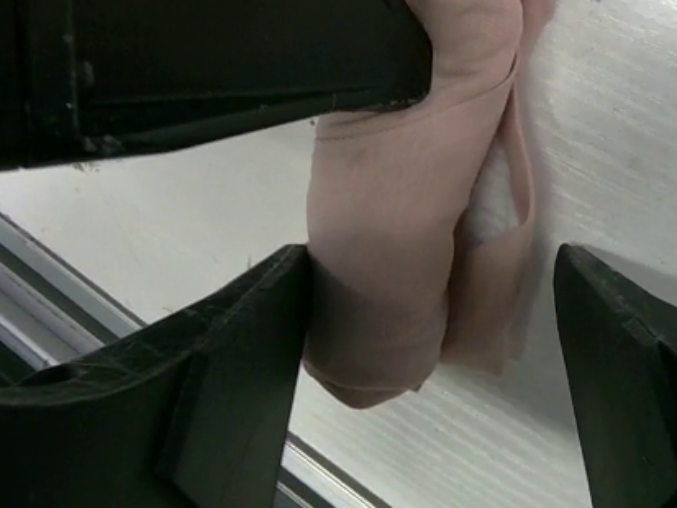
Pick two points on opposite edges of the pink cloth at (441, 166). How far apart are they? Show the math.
Real span ~ 5.0 cm
Opposite edges: (314, 155), (531, 175)
Span in the image = sqrt((531 - 314)**2 + (175 - 155)**2) = 218 px
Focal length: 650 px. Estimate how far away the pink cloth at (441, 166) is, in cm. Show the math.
Depth = focal length * real span / span in the image = 650 * 5.0 / 218 = 14.9 cm
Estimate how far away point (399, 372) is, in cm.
14.5
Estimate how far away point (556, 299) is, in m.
0.139
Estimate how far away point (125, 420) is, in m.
0.062
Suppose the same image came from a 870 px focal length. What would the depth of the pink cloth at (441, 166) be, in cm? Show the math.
Depth = focal length * real span / span in the image = 870 * 5.0 / 218 = 20.0 cm
